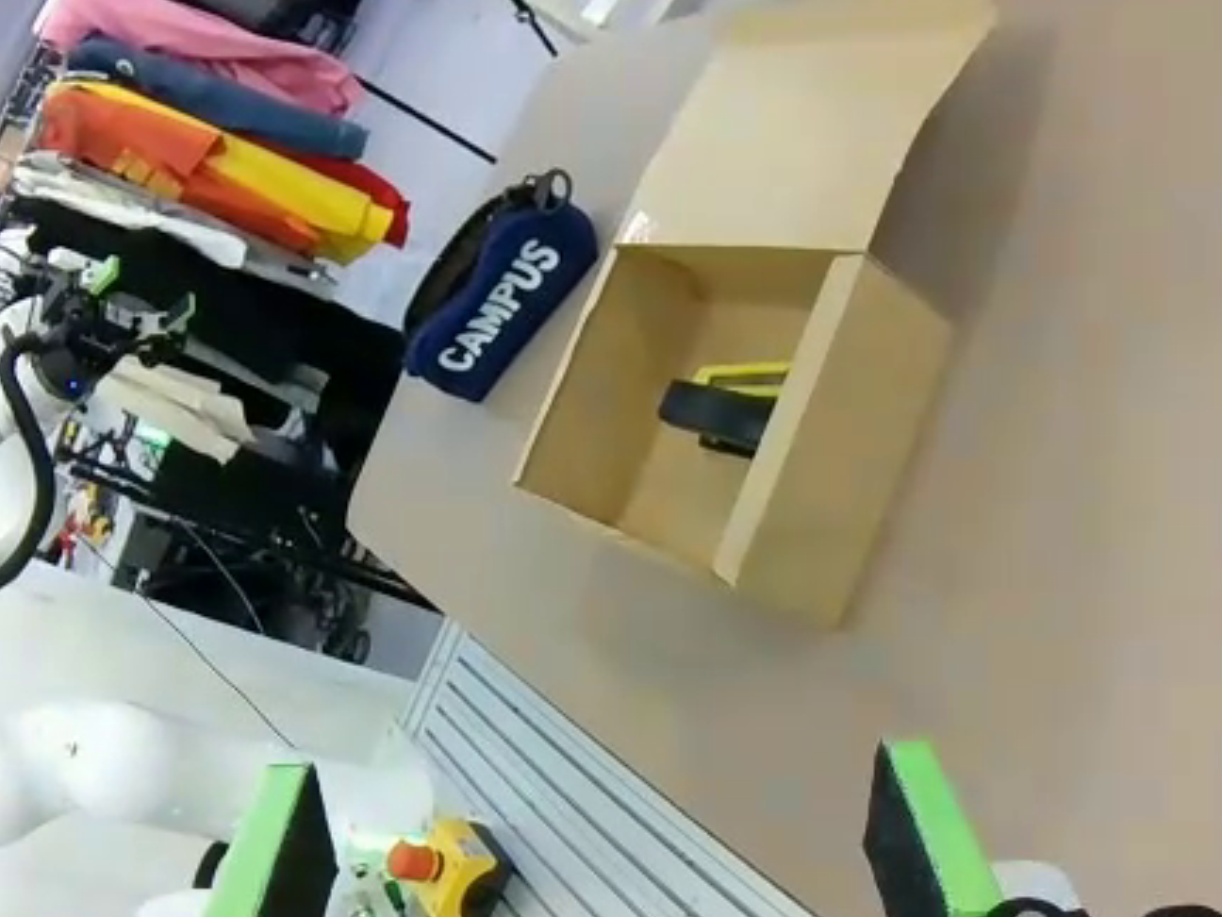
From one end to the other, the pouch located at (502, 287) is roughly 214 millimetres.
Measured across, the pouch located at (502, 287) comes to 114 millimetres.
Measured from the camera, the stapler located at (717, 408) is 616 millimetres away.
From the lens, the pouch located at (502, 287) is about 875 millimetres away.
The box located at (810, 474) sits 504 millimetres from the camera.
